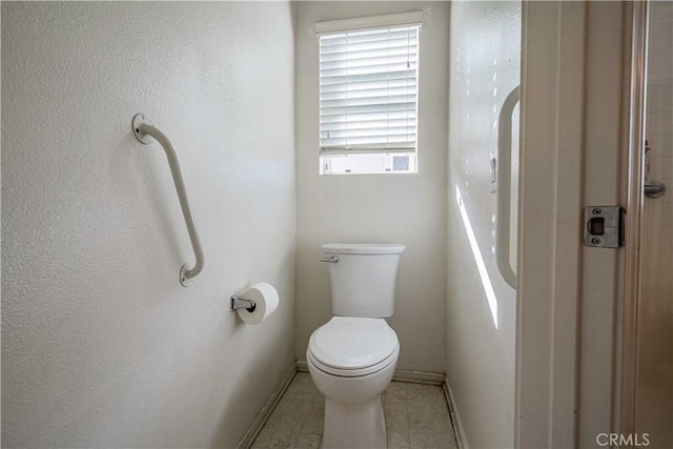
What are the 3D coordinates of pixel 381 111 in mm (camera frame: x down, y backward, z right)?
(-682, -1800, 271)

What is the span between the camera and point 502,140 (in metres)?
0.54

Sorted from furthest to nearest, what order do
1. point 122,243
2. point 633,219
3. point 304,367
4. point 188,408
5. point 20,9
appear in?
point 304,367
point 188,408
point 122,243
point 20,9
point 633,219

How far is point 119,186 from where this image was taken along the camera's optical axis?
68 centimetres

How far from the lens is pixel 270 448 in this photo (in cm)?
124

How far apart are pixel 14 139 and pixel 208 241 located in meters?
0.54

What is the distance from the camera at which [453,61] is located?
1.50 m

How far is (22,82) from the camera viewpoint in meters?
0.50

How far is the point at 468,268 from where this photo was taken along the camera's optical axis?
1164 millimetres

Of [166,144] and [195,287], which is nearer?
[166,144]

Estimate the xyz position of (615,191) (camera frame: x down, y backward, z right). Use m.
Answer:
(-0.05, -0.43, 0.41)

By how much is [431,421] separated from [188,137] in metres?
1.59

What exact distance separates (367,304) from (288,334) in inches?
20.8

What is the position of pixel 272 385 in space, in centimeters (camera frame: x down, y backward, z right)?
(82, -151, -32)

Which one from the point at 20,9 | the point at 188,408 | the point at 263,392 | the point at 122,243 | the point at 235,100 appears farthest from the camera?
the point at 263,392

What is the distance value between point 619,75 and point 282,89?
4.84ft

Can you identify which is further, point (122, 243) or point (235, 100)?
point (235, 100)

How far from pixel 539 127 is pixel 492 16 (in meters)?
0.62

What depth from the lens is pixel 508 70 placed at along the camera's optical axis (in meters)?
0.73

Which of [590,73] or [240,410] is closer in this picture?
[590,73]

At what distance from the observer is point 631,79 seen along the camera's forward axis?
0.42m

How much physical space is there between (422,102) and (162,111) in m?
1.40

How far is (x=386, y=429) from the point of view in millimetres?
1356
